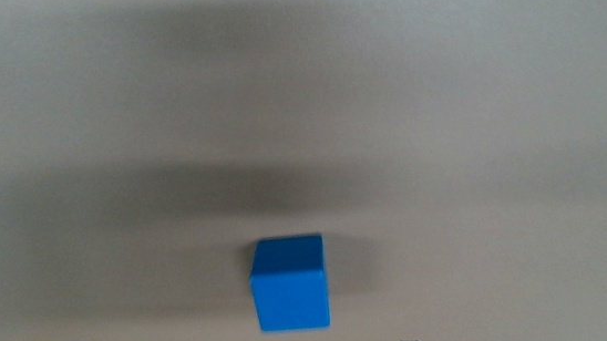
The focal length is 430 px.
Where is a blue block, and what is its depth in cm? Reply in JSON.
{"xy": [288, 277], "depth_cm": 28.4}
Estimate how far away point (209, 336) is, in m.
0.371
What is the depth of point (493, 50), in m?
0.266
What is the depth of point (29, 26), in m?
0.266
